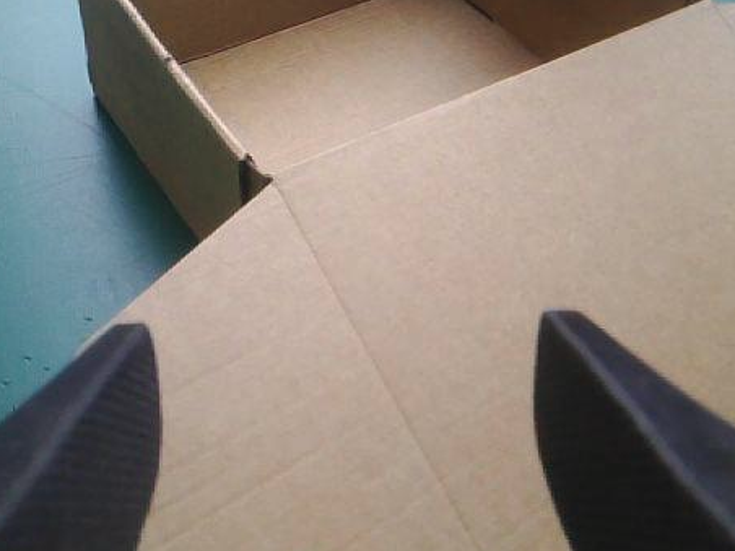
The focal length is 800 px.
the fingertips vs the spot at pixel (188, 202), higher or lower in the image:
lower
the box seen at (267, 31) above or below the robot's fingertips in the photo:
above
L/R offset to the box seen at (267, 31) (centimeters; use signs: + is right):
-4
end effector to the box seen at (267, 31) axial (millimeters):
417
